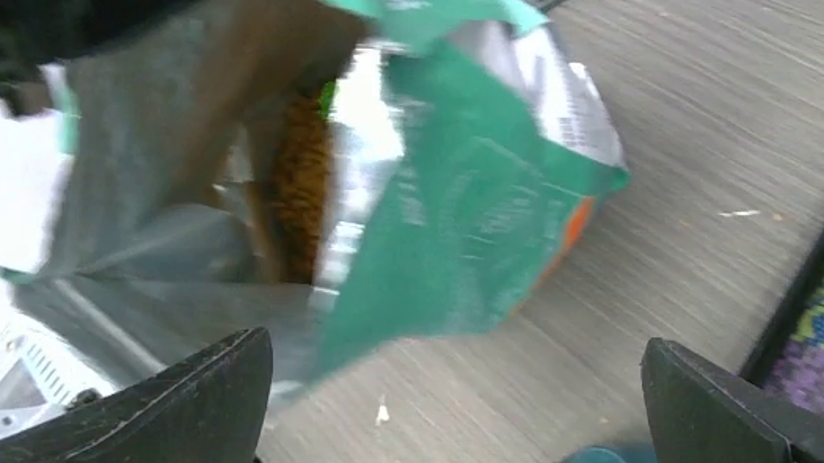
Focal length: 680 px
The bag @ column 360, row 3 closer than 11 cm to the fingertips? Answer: Yes
